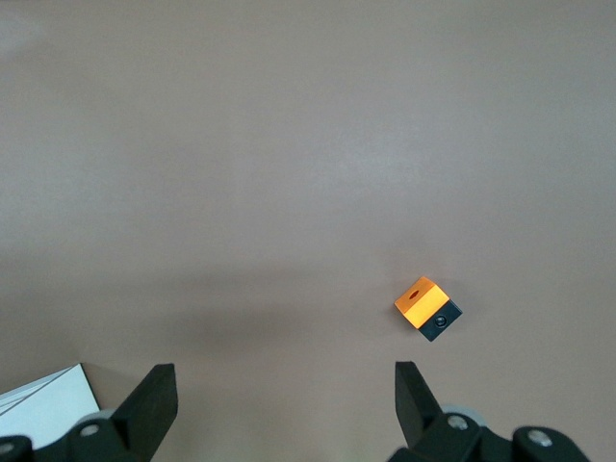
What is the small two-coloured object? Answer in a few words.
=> An orange and black block
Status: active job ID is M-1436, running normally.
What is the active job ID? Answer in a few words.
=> M-1436
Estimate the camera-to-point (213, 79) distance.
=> 64.1 cm.
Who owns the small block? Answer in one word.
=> Unknown
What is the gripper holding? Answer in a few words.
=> Nothing, it's empty
